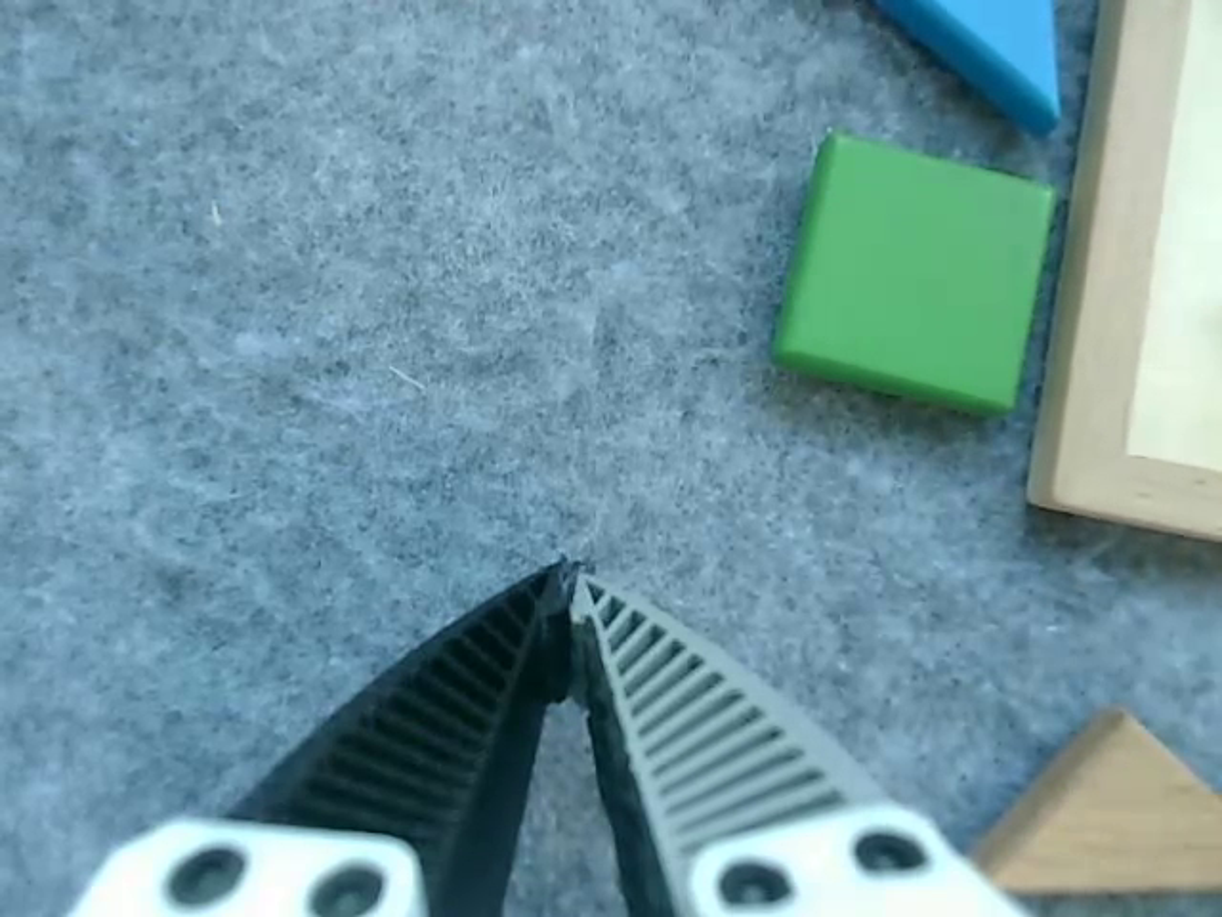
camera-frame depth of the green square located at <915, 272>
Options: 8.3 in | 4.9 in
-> 4.9 in
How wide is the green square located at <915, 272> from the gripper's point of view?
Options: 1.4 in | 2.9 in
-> 1.4 in
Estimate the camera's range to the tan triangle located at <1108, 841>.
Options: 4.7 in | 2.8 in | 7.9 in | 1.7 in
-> 4.7 in
